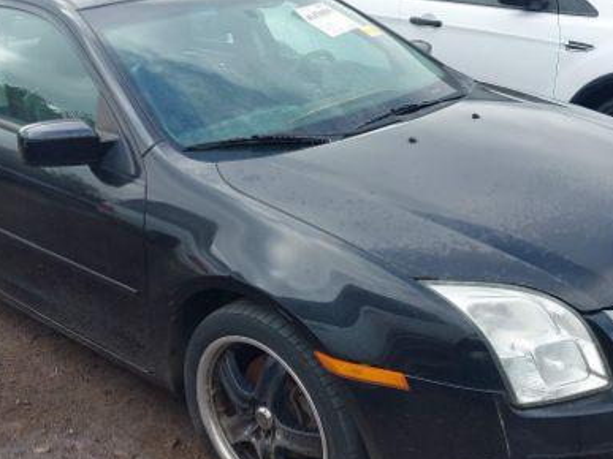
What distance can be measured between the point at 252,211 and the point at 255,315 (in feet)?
0.98

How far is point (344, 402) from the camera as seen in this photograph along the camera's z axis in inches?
87.2

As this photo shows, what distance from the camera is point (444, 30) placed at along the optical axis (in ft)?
17.6

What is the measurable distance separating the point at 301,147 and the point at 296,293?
638 millimetres

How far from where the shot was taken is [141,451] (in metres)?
2.98

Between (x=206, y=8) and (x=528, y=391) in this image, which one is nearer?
(x=528, y=391)

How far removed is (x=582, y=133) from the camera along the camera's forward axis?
9.69ft

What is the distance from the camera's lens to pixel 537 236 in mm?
2265

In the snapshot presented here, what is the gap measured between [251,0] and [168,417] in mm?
1701

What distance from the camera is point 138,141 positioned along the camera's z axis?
8.90ft

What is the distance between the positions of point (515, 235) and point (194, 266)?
3.05 ft

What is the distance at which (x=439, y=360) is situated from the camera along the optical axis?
2069mm

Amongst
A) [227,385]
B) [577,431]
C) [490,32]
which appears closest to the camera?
[577,431]

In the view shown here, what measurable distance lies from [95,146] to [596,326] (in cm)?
163

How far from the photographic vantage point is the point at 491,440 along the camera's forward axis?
2.06m

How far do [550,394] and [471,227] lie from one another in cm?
49

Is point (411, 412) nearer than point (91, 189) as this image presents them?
Yes

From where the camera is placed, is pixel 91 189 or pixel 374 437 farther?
pixel 91 189

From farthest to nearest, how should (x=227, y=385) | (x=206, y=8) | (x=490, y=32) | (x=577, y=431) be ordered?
(x=490, y=32)
(x=206, y=8)
(x=227, y=385)
(x=577, y=431)

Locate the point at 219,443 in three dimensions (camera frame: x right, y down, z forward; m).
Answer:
(-0.28, 0.68, 2.69)

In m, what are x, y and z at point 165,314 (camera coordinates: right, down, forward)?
(-0.45, 0.27, 2.67)

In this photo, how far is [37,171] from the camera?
3028mm

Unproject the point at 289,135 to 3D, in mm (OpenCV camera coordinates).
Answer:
(-58, -312, 2763)
